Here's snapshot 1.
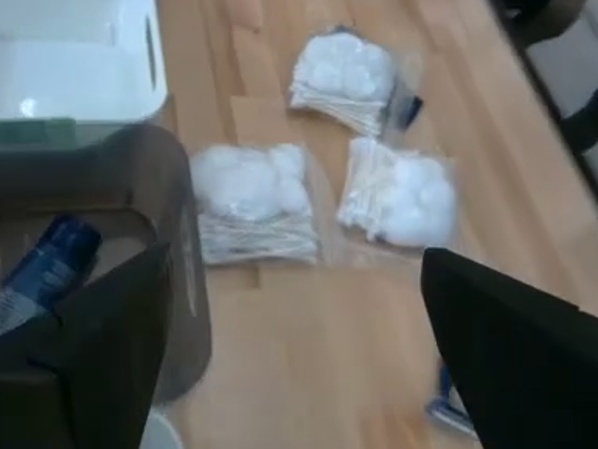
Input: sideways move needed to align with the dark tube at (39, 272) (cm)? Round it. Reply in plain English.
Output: Measured sideways from the fingers, the position of the dark tube at (39, 272) is 12 cm left.
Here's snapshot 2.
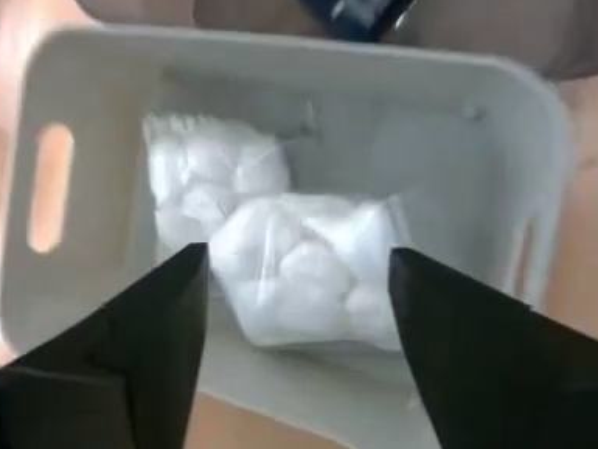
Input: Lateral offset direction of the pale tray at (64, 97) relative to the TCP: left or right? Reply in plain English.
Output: To center on the pale tray at (64, 97), the arm must translate left.
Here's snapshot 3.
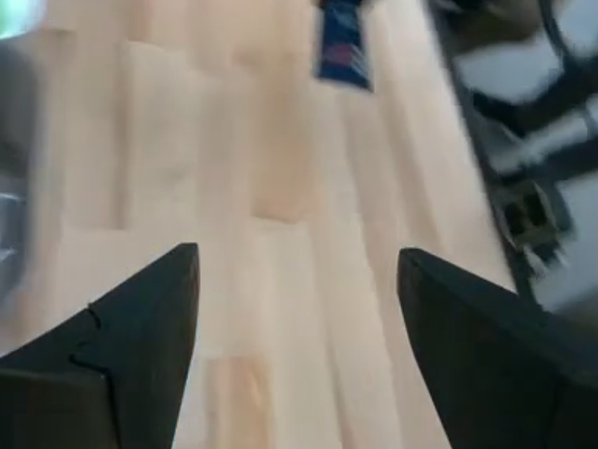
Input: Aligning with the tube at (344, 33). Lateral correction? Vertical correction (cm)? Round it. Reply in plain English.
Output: The gripper is lined up with the tube at (344, 33) once it moves 5 cm right and 3 cm up.
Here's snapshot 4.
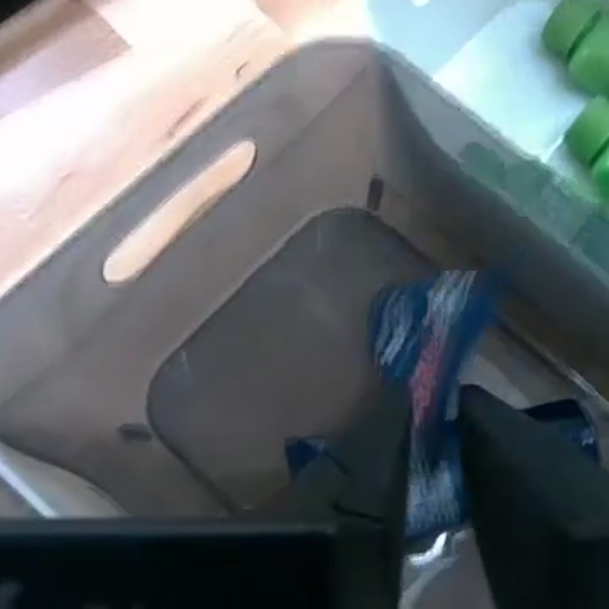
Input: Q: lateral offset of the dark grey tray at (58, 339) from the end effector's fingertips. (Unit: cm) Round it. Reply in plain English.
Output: Compared with the fingertips, the dark grey tray at (58, 339) sits off to the side by 10 cm left.
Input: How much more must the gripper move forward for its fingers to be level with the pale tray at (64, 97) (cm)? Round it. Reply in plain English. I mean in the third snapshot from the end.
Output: The pale tray at (64, 97) lies ahead of the gripper tips, along the gripper axis, by 12 cm.
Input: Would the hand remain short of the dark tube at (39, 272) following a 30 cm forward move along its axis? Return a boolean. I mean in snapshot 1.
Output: false
